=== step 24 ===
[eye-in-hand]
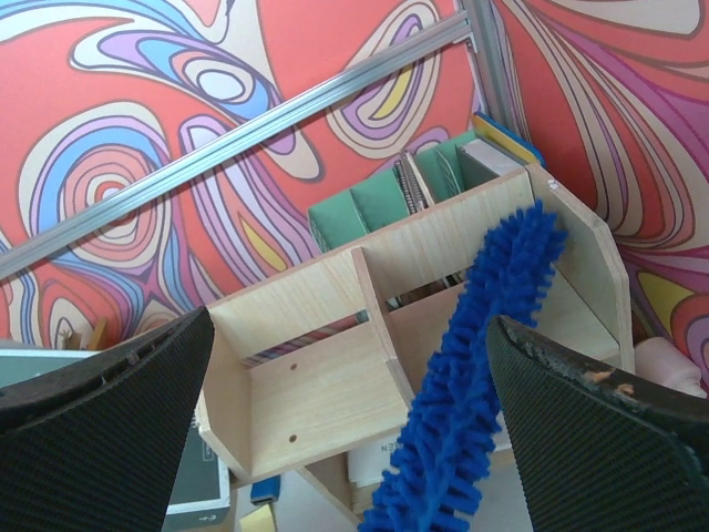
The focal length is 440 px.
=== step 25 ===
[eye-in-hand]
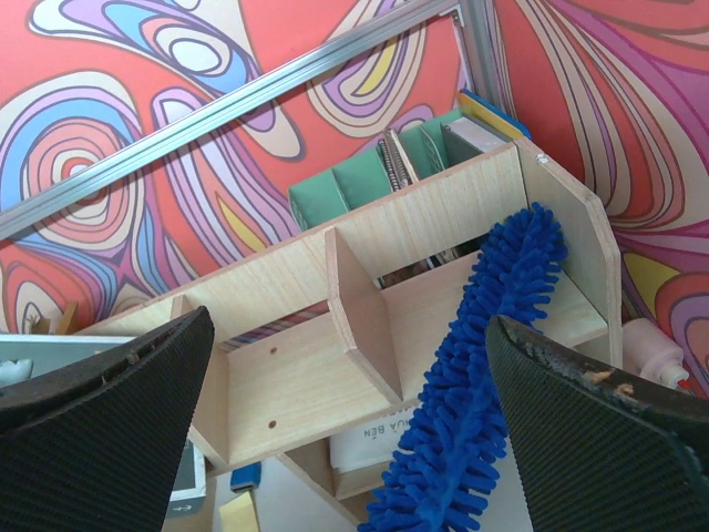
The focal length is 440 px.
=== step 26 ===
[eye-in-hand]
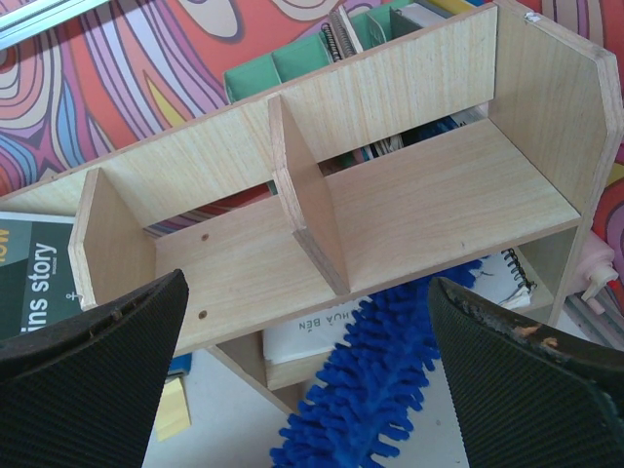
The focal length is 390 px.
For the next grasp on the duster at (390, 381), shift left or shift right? Right
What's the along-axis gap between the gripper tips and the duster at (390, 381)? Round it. 2 centimeters
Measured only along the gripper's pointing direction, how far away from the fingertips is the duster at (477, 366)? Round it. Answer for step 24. 7 centimeters
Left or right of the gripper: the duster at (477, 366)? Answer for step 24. Right
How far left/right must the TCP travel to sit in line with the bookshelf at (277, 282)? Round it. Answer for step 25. Left: 8 centimeters
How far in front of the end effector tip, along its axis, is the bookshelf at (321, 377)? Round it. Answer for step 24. 14 centimeters
